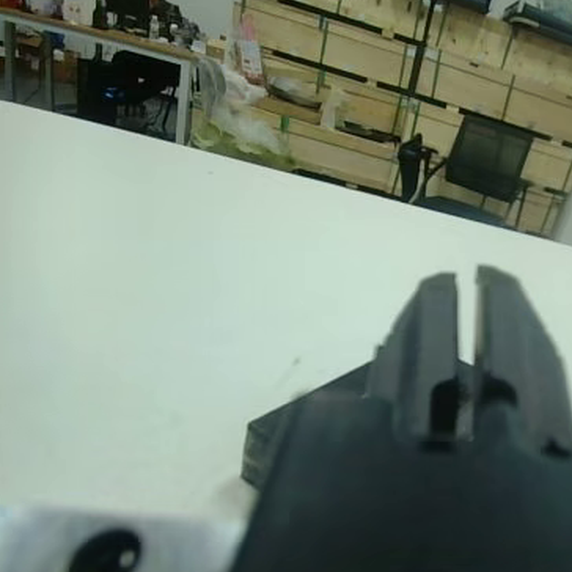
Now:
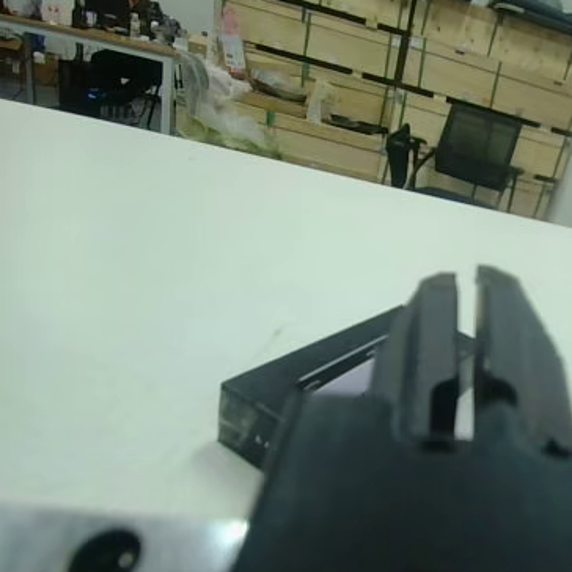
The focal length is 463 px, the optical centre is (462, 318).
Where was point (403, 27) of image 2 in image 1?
[418, 38]
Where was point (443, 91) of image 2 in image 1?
[456, 102]
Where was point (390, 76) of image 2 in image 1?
[404, 85]
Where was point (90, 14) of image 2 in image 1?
[111, 15]
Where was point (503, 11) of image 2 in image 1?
[518, 25]
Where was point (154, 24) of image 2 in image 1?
[173, 27]
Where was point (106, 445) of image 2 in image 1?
[132, 480]
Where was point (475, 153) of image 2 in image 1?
[486, 164]
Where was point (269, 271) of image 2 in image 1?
[287, 294]
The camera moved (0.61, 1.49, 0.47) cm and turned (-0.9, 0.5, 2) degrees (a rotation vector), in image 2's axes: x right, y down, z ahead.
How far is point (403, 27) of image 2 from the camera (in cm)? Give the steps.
In image 1: (418, 38)
Lens distortion: small
With the camera's turn undone = (418, 38) rotated by (0.9, -0.5, -2) degrees = (403, 29)
Shift in y = 29 - 27 = 2 px, too small to triangulate
Estimated depth ~ 283.1 cm
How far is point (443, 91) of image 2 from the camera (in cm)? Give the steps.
In image 1: (456, 102)
Lens distortion: small
With the camera's turn undone = (456, 102) rotated by (0.9, -0.5, -2) degrees = (444, 93)
Shift in y = 93 - 91 = 2 px, too small to triangulate
Estimated depth ~ 282.6 cm
